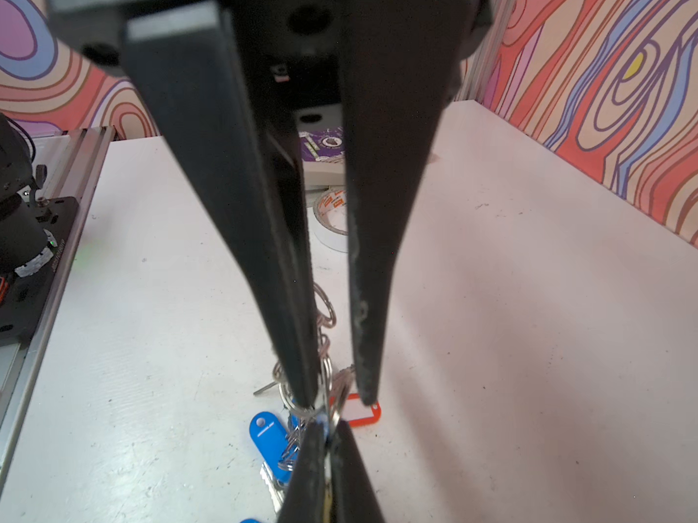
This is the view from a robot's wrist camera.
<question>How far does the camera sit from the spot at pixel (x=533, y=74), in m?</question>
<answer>0.628</answer>
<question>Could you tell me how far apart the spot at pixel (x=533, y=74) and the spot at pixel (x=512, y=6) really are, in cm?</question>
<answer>13.3</answer>
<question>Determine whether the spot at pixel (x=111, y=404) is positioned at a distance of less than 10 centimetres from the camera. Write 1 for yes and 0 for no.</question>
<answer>0</answer>
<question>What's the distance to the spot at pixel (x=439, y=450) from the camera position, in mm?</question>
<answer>250</answer>
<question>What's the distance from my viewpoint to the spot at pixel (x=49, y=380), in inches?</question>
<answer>9.8</answer>
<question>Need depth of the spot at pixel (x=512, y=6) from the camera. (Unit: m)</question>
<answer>0.639</answer>
